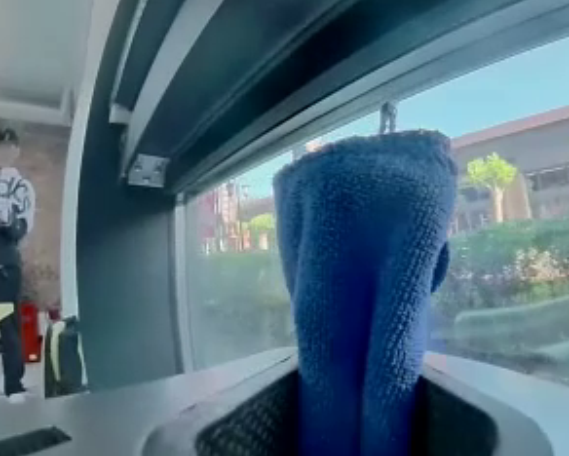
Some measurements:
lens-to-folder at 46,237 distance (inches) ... not in this picture
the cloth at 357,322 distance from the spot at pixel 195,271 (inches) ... 12.8
